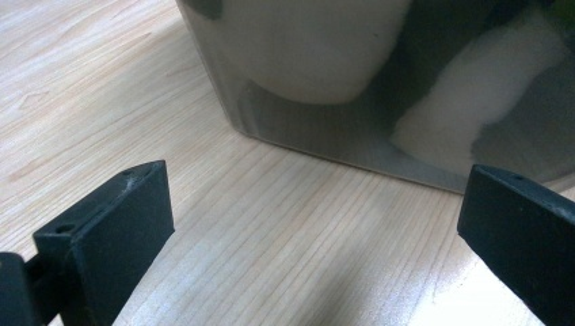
Operator: Farther one, point x=34, y=150 or point x=65, y=59?
Robot: point x=65, y=59
Operator: Which is the closer of the two, point x=19, y=84 or point x=331, y=270?
Robot: point x=331, y=270
Operator: Estimate the distance from the camera to point x=400, y=219. Answer in centimetres. Just the number.
Robot: 15.9
Operator: How far into the scene is point x=318, y=303, counting from the camera? Answer in centimetres. Just the number.
Robot: 13.8
Operator: How far does the camera sit from point x=148, y=94? Answer in centimetres. Just the number.
Robot: 21.4
